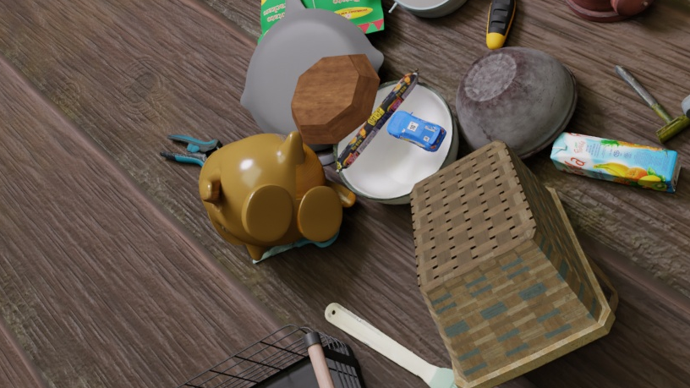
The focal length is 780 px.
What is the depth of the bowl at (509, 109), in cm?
87.8
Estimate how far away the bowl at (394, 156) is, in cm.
93.0
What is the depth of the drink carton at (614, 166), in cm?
81.8
